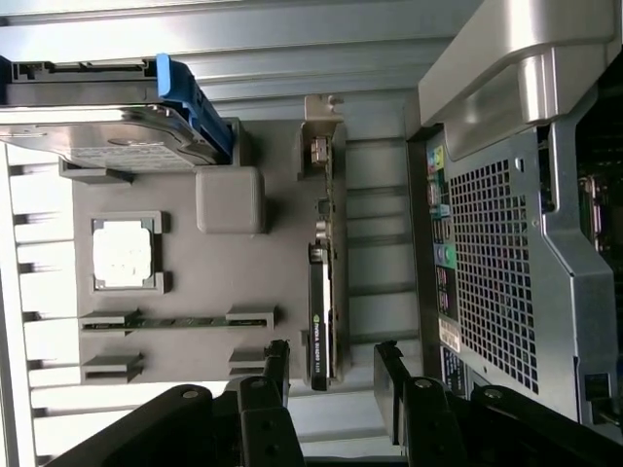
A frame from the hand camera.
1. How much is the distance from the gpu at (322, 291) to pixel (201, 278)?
12.0 centimetres
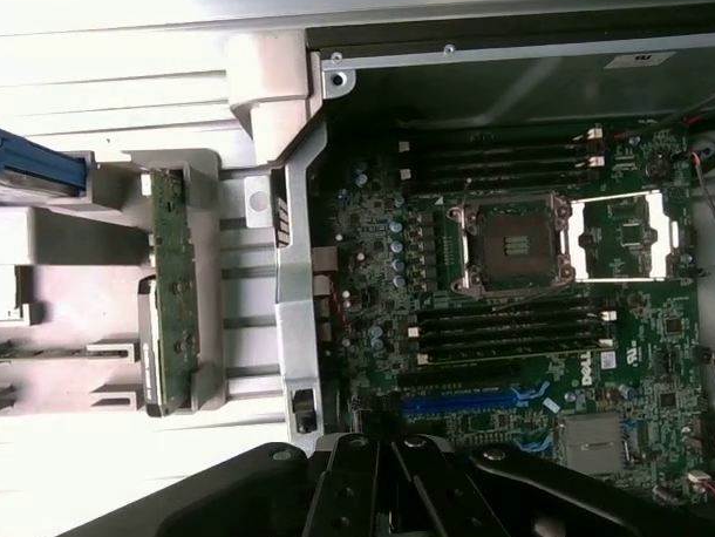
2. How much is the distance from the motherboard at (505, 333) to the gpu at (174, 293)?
24.3 centimetres
